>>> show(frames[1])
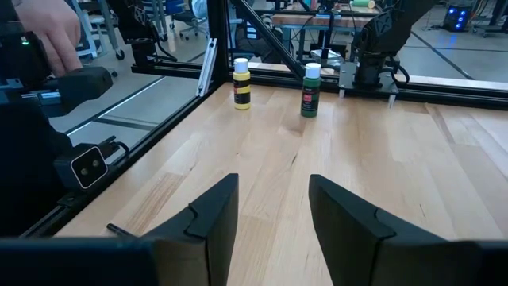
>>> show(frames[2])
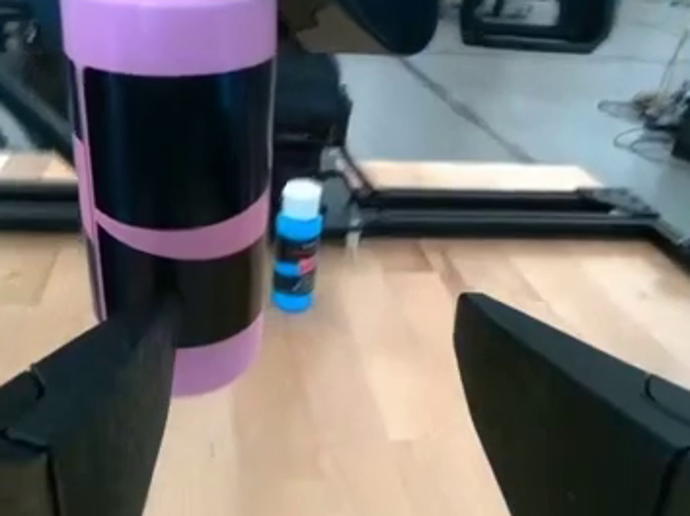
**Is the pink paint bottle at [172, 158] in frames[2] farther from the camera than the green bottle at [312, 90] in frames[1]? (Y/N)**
N

